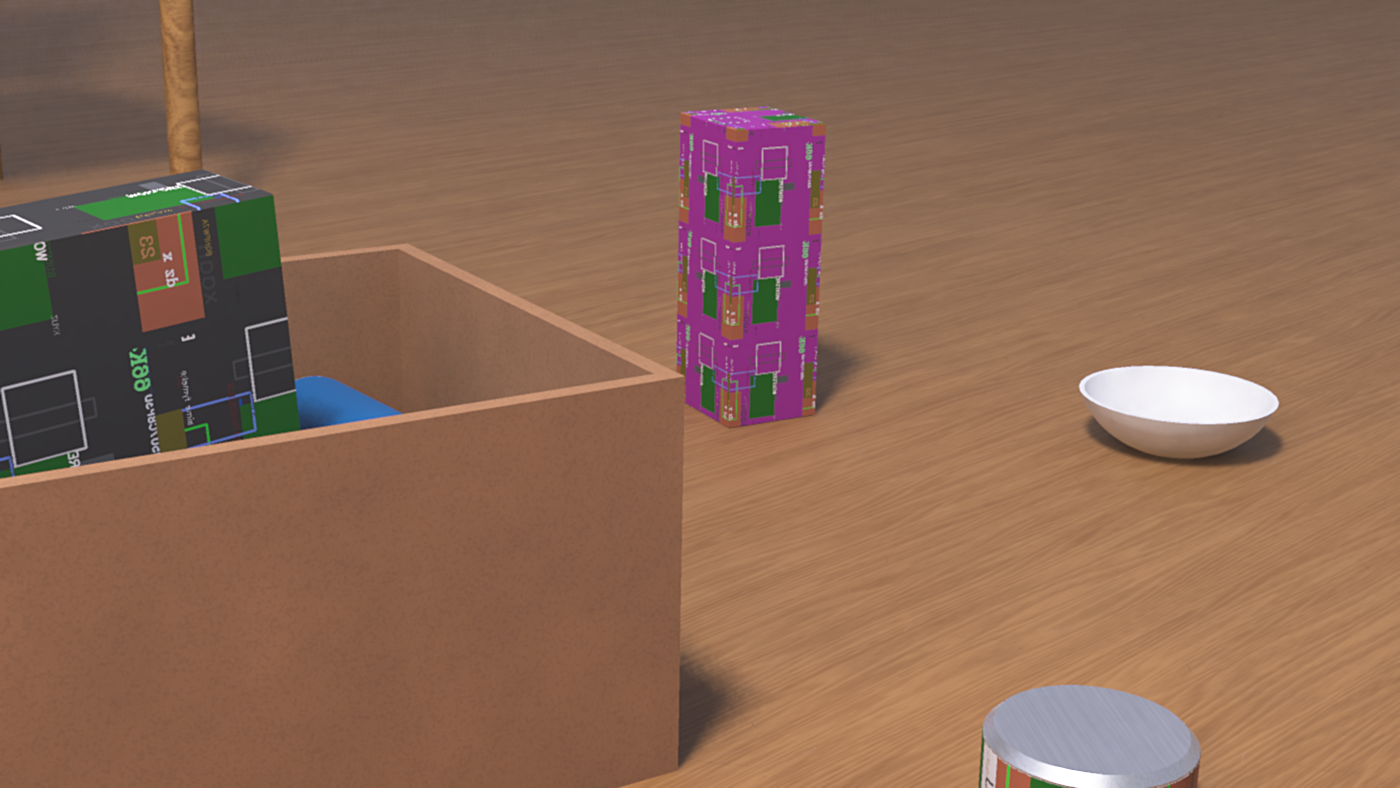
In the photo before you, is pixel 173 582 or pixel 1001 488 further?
pixel 1001 488

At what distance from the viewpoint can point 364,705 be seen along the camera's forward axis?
2.305 ft

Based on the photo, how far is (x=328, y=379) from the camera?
2.957 ft

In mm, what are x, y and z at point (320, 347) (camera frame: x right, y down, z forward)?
(-184, -23, 930)

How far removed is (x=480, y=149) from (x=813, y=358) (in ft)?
3.320

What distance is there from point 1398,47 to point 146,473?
3041 millimetres

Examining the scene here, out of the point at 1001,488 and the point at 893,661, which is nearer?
the point at 893,661

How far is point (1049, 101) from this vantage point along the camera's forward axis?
2.600 m

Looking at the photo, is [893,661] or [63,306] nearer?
[63,306]

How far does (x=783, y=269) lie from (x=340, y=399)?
1.367 feet

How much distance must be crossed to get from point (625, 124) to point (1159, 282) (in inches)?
35.55

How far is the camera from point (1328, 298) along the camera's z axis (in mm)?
1580

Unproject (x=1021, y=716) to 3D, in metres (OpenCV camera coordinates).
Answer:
(0.129, 0.129, 0.768)

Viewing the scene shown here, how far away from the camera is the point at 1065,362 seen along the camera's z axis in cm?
138.3

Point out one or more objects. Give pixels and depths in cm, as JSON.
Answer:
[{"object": "bowl", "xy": [1177, 404], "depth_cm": 124.7}]

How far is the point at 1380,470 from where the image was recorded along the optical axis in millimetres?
1170

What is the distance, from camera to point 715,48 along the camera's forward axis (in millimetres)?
3080

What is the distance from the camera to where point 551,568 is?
73.1 centimetres
